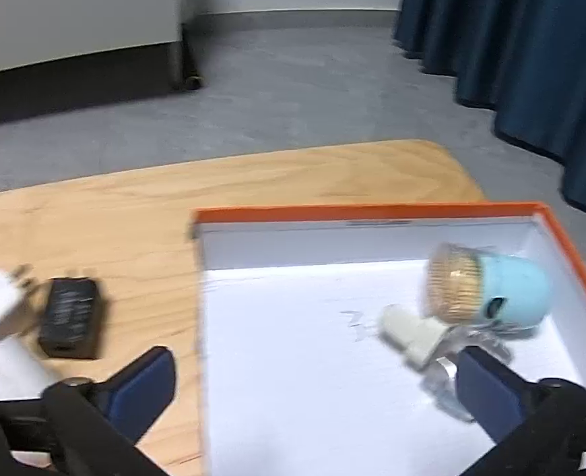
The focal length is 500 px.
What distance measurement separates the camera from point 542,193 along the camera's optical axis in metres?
1.035

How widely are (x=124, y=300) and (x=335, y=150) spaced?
8.02 inches

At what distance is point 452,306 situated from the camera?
0.759 ft

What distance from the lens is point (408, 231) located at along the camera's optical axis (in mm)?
293

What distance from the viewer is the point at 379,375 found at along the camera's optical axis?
9.80 inches

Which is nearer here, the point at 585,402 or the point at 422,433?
the point at 585,402

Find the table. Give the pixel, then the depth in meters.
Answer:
(118, 210), 0.340 meters

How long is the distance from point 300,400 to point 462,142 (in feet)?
3.458

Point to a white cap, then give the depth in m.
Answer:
(418, 338), 0.240 m

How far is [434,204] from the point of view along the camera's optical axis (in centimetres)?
28.3

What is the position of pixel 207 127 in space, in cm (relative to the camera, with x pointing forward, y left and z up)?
(112.8, 19.9, 25.3)

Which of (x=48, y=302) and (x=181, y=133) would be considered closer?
(x=48, y=302)

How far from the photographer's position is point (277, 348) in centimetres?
26.0

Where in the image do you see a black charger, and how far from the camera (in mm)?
(71, 308), 253 mm

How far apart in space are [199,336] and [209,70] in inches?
47.27

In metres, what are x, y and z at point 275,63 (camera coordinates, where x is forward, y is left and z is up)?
(1.394, 0.053, 0.505)

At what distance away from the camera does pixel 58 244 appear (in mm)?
315

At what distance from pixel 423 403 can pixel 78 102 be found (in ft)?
3.986

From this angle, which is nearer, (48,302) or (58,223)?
(48,302)

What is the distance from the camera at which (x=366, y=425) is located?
0.753ft

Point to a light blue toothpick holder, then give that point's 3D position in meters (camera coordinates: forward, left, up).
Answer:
(496,294), at (0.224, -0.096, -0.027)
